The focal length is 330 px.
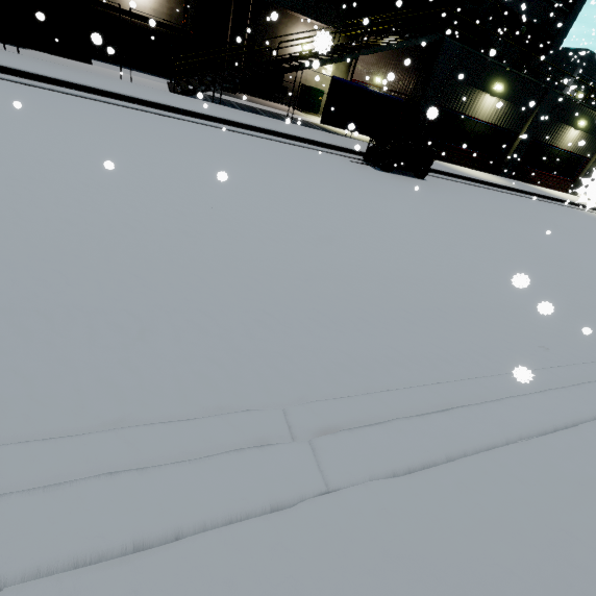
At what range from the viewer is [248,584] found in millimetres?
1515

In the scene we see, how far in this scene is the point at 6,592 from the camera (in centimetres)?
132

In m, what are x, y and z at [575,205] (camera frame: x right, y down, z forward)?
(16.92, -5.63, 19.83)

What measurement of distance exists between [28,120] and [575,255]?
13.9m

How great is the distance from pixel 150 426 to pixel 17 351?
3.92 feet

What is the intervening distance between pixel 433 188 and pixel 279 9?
15015mm

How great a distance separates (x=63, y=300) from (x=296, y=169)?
734cm

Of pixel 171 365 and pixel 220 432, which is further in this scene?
pixel 171 365

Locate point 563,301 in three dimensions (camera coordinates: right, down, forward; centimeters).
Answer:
(504, 6, 623)

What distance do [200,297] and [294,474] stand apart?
2.11 metres

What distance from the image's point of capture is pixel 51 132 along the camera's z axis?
20.7 feet

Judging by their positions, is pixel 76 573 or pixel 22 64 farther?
pixel 22 64

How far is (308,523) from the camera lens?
70.0 inches

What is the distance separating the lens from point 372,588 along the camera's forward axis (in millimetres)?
1615

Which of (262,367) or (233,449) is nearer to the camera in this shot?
(233,449)

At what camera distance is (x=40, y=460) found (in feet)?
6.12

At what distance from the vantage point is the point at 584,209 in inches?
776

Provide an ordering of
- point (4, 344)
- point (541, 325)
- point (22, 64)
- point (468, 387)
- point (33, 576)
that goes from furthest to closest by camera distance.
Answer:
point (22, 64) → point (541, 325) → point (468, 387) → point (4, 344) → point (33, 576)

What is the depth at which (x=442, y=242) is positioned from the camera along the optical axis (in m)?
7.22

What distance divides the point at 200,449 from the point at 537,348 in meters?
4.54

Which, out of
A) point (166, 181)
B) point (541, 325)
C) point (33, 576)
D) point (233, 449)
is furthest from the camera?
point (166, 181)

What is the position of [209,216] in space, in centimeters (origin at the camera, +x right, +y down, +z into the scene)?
(-136, -127, 515)

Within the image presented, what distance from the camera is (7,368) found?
2.32 metres
